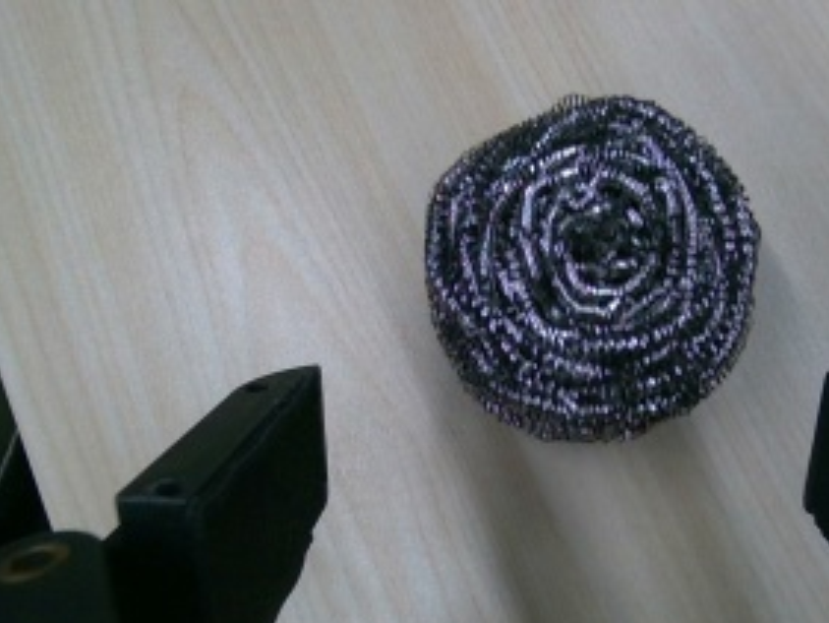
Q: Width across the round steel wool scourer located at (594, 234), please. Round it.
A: 6 centimeters
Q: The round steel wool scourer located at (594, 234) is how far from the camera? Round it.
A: 10 centimeters
